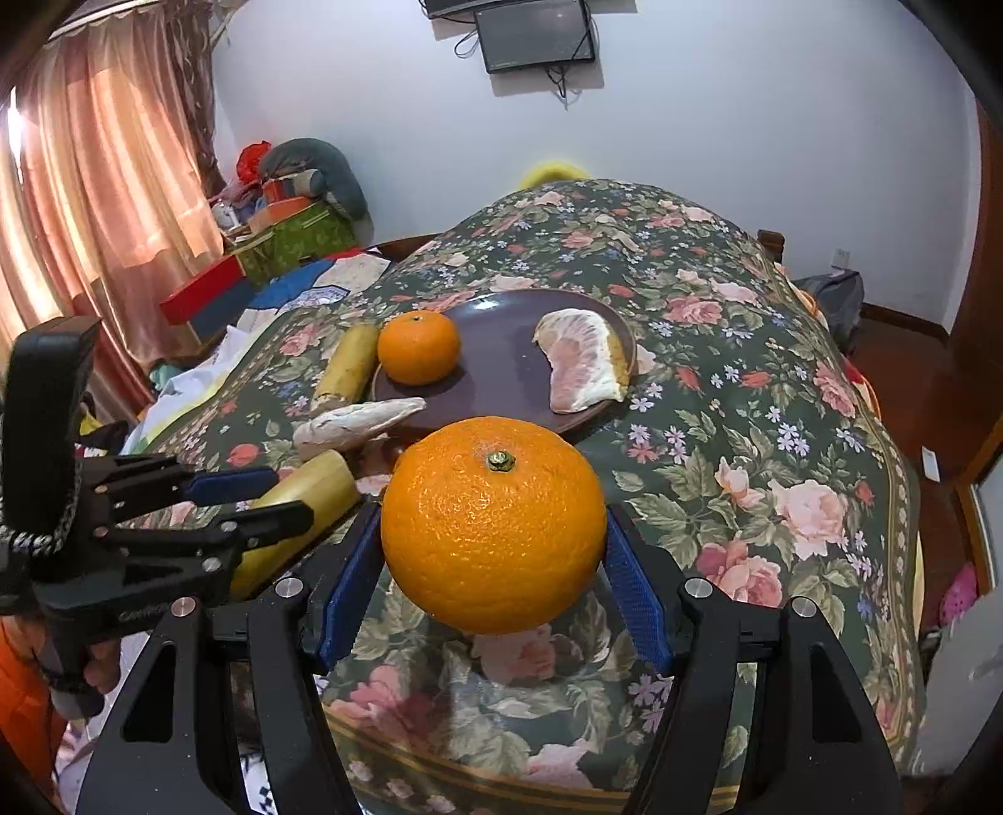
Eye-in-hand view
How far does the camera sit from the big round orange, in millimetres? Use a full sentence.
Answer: The big round orange has a depth from the camera of 86 mm.
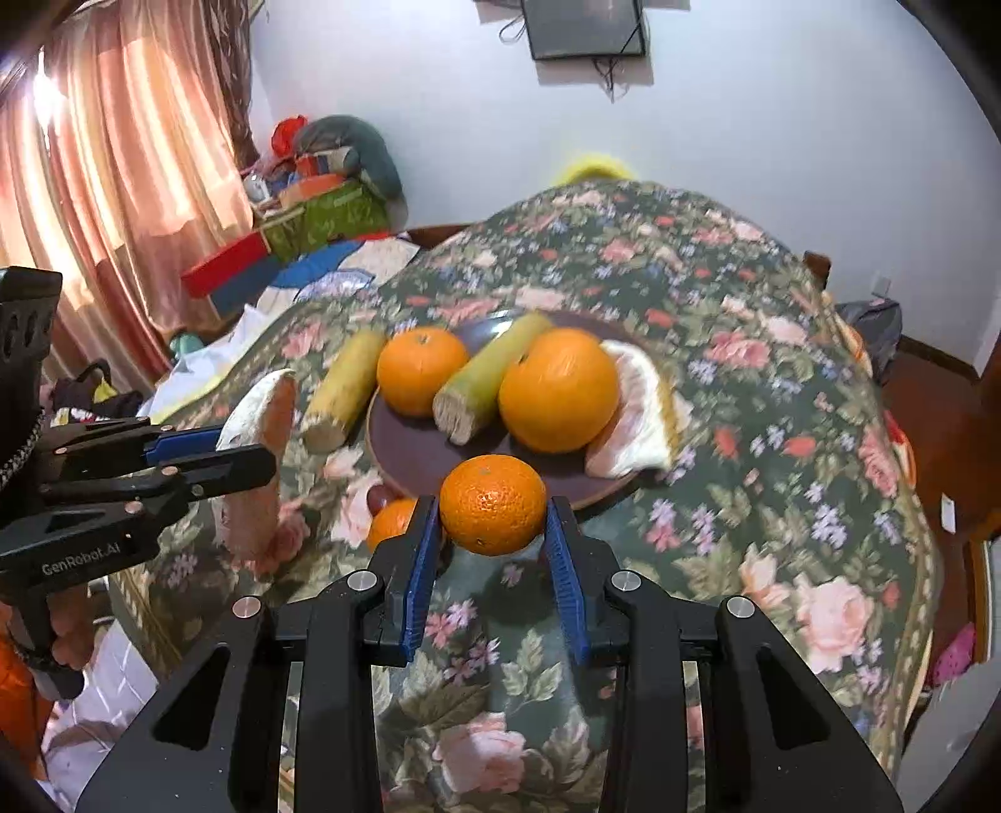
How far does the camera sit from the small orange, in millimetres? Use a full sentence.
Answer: The small orange has a depth from the camera of 106 mm.
